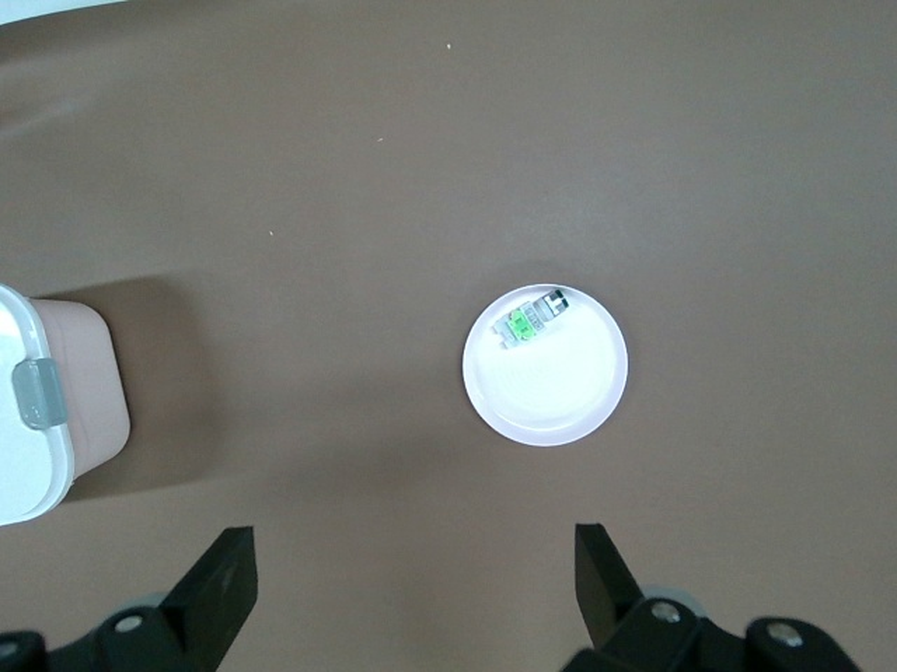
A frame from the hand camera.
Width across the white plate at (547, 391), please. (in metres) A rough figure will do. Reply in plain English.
0.18 m, roughly.
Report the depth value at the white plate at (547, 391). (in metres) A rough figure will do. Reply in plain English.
That's 0.63 m.
